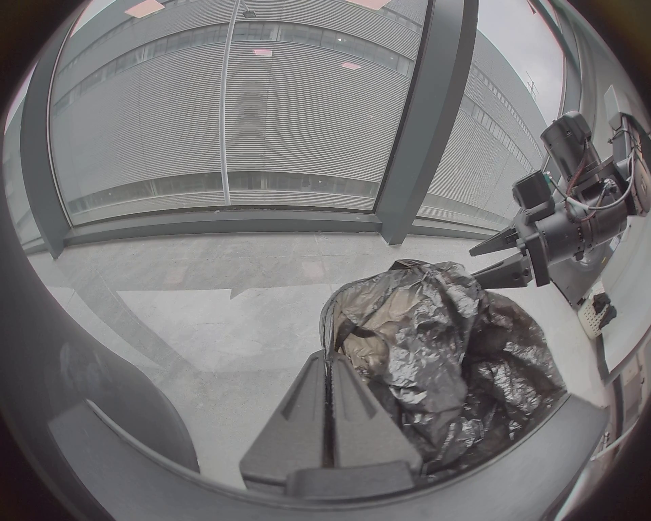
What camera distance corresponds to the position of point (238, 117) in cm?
36.7

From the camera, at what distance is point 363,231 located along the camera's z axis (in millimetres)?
655

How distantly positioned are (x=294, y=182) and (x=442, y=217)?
762 mm

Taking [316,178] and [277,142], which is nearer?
[277,142]

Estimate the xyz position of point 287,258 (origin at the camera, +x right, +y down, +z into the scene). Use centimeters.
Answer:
(-10.7, -0.6, 48.0)

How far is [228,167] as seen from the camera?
18.00 inches

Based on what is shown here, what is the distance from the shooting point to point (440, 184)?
663 millimetres

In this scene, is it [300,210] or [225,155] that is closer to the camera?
[225,155]

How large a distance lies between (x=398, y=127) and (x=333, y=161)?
25.5cm

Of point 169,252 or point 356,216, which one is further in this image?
point 356,216

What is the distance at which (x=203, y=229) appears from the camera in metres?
0.488

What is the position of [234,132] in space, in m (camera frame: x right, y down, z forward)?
(-0.260, -0.364, 0.394)

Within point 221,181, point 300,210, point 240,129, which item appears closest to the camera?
point 240,129

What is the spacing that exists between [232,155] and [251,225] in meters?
0.223

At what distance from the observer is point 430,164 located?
43.4 cm

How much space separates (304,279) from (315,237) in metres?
0.192

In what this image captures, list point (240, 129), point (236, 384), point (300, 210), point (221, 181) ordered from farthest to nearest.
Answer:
point (300, 210)
point (221, 181)
point (240, 129)
point (236, 384)

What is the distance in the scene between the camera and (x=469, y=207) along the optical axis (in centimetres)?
79.9

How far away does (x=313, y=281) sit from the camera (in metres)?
0.436

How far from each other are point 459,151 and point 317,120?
61.2 cm

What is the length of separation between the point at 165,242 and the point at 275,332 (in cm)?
47.3

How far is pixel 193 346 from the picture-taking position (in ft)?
0.846

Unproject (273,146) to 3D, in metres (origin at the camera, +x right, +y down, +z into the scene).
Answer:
(-0.153, -0.340, 0.452)
